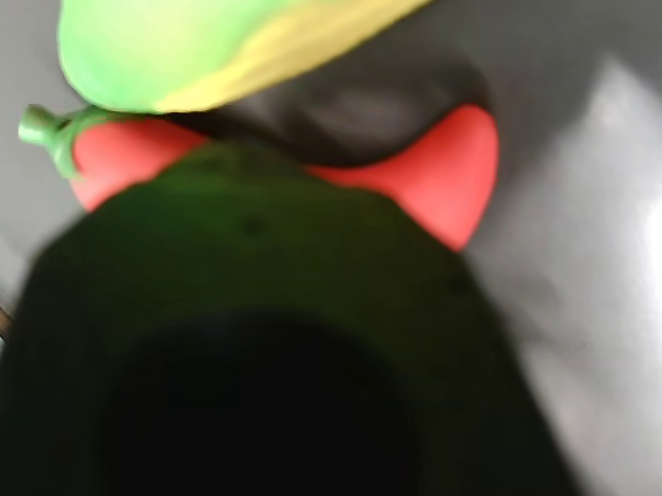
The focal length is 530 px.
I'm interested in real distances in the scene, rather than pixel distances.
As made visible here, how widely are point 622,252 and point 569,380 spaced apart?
53mm

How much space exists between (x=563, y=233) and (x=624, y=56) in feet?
0.149

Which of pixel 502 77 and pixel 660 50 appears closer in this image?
pixel 660 50

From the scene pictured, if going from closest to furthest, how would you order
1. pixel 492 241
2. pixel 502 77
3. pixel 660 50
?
pixel 660 50, pixel 502 77, pixel 492 241

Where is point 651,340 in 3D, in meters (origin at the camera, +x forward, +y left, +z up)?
(0.116, -0.086, -0.025)

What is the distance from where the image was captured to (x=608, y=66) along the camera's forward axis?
0.260 feet

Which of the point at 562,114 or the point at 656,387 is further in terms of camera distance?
the point at 656,387

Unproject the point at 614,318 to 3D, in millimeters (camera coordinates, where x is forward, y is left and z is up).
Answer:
(118, -73, -18)

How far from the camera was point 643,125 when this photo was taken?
0.083 m

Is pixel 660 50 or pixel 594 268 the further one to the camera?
pixel 594 268

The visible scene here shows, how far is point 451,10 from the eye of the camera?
87 mm

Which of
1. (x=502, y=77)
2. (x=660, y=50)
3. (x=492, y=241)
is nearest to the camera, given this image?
(x=660, y=50)

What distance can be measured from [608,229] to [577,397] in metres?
0.068

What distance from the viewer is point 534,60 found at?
8.6 centimetres

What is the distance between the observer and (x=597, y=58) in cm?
7.9

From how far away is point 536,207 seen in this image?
0.108 meters

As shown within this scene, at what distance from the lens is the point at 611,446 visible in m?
0.155

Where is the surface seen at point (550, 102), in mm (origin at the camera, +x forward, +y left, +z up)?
(90, -42, 28)

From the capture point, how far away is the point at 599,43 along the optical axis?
77 millimetres

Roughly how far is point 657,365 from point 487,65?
97 mm

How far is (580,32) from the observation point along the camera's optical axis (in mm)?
78

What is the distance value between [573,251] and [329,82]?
6.7 centimetres
